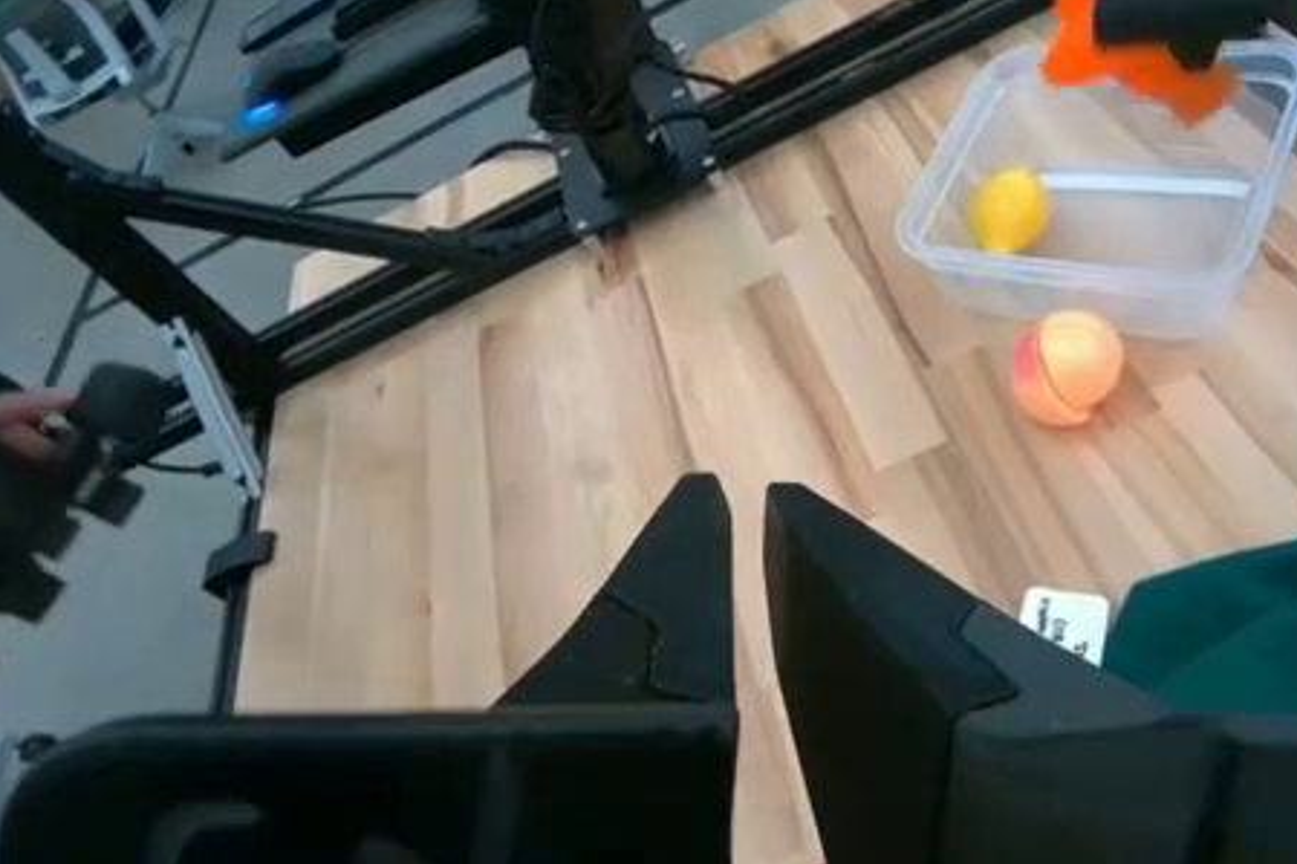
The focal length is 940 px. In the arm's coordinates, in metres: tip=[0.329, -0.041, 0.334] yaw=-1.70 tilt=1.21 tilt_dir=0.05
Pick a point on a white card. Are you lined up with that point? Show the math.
White card: at (1064, 614)
Where the gripper would land, going straight down: below the picture
Offset right in the picture: about 0.046 m
Offset up in the picture: about 0.153 m
Picture right, in the arm's axes = (cos(yaw), sin(yaw)) = (cos(-1.70), sin(-1.70)) = (-0.129, -0.992)
Picture up, in the arm's axes = (-sin(yaw), cos(yaw)) = (0.992, -0.129)
Move = offset right * picture right + offset up * picture up = 0.046 * (-0.129, -0.992) + 0.153 * (0.992, -0.129) = (0.146, -0.065) m
Target = tip + move = (0.329, -0.041) + (0.146, -0.065) = (0.475, -0.106) m
Distance to move = sqrt(0.146^2 + (-0.065)^2) = 0.160 m
Lined up (within 0.02 m)? 0.160 >= 0.02, so no
